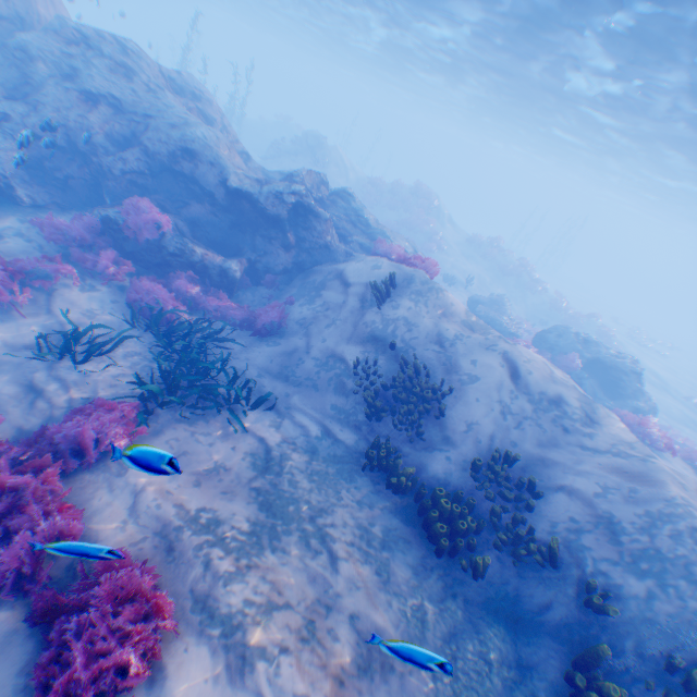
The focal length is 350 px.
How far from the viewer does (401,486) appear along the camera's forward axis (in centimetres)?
708

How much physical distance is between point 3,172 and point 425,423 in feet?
44.7

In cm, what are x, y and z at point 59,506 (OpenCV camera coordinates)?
(-398, 218, 480)

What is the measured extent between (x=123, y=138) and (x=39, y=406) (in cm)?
984

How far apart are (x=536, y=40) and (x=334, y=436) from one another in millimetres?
21023

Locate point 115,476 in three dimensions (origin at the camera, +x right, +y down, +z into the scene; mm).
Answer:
(-3888, 2140, 5828)

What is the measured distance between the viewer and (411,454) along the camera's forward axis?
8.23 m

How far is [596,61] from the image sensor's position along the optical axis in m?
16.0

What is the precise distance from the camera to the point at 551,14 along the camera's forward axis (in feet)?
46.1

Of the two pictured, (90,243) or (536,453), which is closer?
(536,453)

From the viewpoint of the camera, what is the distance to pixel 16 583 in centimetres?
410

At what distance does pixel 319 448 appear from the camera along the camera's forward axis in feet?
26.0

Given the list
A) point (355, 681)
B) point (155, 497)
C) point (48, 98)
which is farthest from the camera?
point (48, 98)

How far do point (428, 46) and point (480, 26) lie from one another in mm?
8386

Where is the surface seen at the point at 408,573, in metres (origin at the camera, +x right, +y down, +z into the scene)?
(0.99, 3.70, 5.73)

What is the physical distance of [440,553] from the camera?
625cm

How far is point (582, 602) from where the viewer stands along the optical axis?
554 cm

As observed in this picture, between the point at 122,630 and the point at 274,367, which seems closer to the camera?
the point at 122,630

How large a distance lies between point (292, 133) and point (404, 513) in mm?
44725

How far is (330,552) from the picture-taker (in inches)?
219

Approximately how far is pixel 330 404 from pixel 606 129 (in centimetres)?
2944

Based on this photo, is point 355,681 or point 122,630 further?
point 355,681

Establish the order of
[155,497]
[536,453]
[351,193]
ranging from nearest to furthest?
[155,497]
[536,453]
[351,193]
